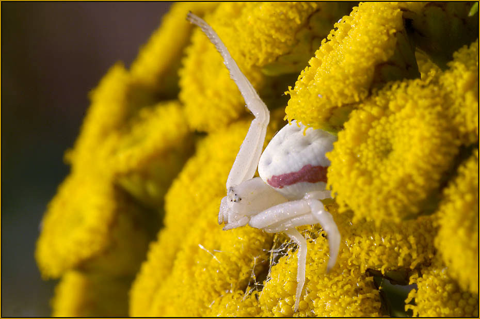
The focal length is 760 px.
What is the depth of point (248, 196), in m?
0.054
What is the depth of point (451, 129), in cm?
4.2
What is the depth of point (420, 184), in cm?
4.2
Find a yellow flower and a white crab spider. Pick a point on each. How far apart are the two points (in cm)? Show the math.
Yellow flower: pixel (393, 153), depth ≈ 4.3 cm
White crab spider: pixel (277, 173), depth ≈ 5.1 cm
Difference in the image plane ≈ 0.6 cm
Depth difference = 5.1 − 4.3 = 0.8 cm
Straight-line distance = √(difference in the image plane² + depth difference²) = √(0.6² + 0.8²) = 1.0 cm
